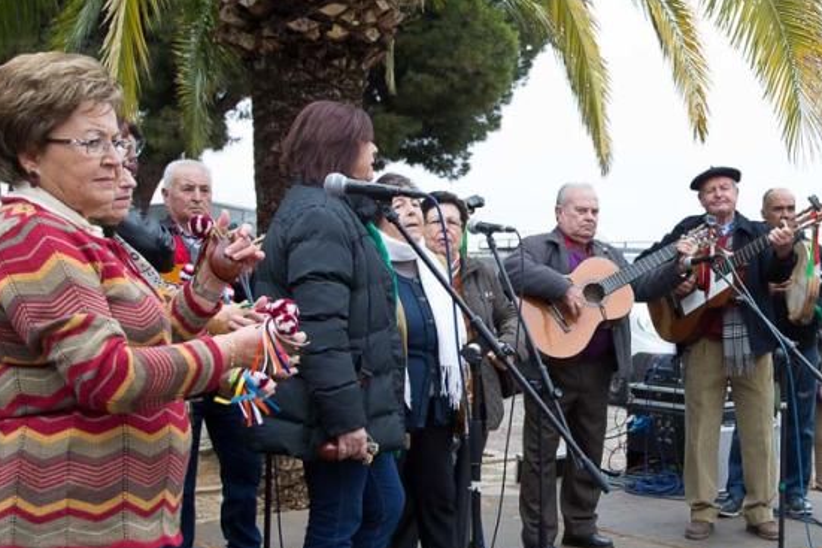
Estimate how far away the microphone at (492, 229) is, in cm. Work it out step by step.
Opposite edges: (470, 228), (520, 234)
Actual span parallel to the image plane ≈ 15.7 cm
Apparent span = sqrt((520 - 470)^2 + (234 - 228)^2) = 50 px
Focal length ≈ 1180 px
Depth = focal length * actual span / apparent span = 1180 * 15.7 / 50 = 370.5 cm
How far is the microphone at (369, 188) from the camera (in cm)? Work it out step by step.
Opposite edges: (324, 182), (423, 199)
Actual span parallel to the image plane ≈ 28.1 cm
Apparent span = sqrt((423 - 324)^2 + (199 - 182)^2) = 100 px
Depth = focal length * actual span / apparent span = 1180 * 28.1 / 100 = 331.6 cm
